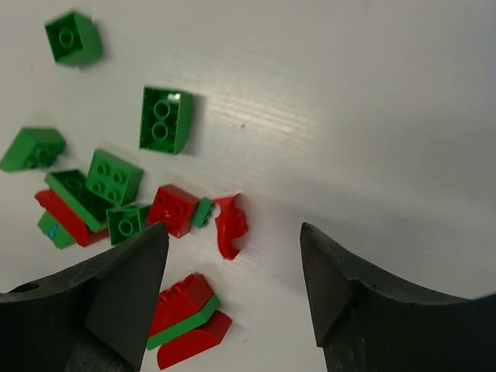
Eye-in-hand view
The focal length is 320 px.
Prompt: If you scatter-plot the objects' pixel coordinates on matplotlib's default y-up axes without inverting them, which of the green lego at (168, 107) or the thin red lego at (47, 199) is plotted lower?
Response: the green lego

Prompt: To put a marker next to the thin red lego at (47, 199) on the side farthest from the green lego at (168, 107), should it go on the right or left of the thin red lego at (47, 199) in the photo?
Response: left

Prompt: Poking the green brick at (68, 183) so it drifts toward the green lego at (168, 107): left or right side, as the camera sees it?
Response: left

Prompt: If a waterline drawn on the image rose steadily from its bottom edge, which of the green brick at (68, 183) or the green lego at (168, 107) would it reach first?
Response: the green brick

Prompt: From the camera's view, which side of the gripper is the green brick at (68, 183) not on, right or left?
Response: right

